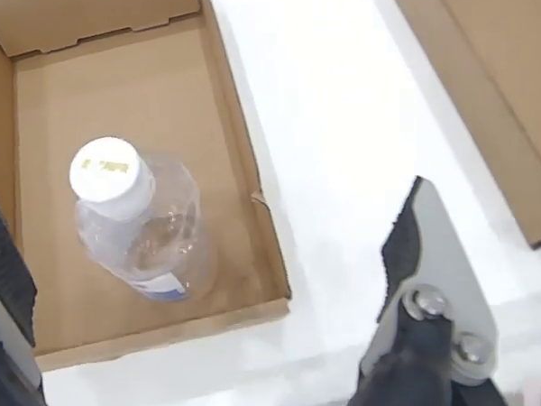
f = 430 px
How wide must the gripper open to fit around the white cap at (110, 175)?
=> 0.028 metres
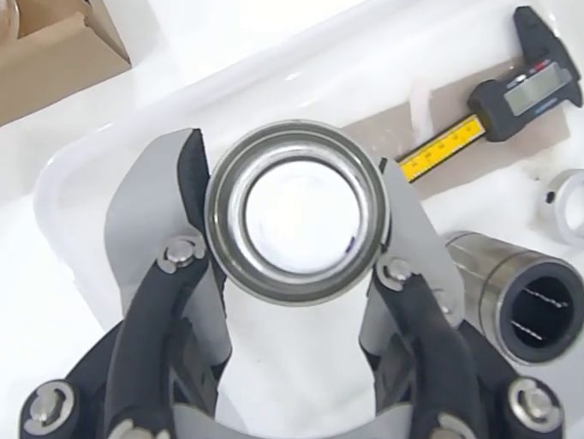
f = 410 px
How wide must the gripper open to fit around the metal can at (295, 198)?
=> 0.046 metres
